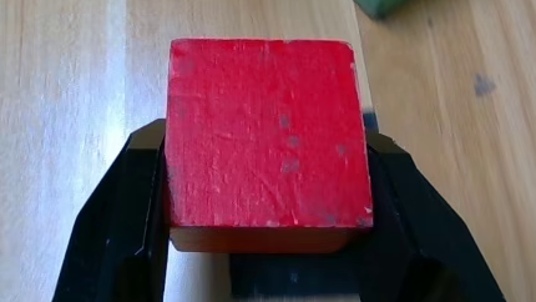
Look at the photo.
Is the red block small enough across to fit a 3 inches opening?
Yes.
